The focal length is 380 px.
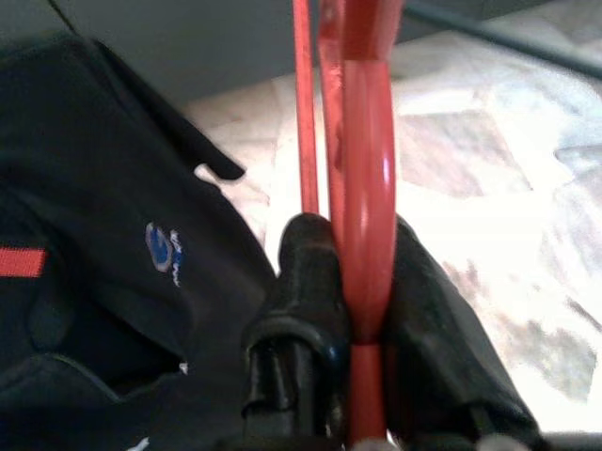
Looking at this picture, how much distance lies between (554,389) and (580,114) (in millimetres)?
723

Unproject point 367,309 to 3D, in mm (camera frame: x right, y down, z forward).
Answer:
(10, 15, 60)

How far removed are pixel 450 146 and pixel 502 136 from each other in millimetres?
140

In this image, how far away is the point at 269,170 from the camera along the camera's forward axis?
3.516 ft

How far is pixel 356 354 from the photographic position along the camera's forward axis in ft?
0.200

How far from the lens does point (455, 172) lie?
97.8 centimetres

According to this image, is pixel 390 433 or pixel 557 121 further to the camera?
pixel 557 121

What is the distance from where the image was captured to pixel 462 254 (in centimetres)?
87.3

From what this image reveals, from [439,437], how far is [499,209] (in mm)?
970

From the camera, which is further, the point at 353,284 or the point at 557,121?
the point at 557,121

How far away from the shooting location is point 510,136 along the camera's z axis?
1.005 metres

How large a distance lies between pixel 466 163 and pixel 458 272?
0.310 m

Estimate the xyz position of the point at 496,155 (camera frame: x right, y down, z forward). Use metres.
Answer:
(0.507, -0.166, 0.984)

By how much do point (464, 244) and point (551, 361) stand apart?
0.287 metres

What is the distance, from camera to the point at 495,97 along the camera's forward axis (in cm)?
107.4

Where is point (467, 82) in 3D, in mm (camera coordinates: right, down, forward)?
(491, -405, 1115)

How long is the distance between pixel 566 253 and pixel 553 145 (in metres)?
0.306

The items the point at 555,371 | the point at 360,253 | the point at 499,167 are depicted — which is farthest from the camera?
the point at 499,167

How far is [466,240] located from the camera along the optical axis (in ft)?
2.916

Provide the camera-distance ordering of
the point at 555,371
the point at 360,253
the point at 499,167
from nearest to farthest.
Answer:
the point at 360,253 → the point at 555,371 → the point at 499,167

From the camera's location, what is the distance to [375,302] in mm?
60

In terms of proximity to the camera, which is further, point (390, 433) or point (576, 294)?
point (576, 294)

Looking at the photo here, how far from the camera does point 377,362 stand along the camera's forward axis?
6.1 cm
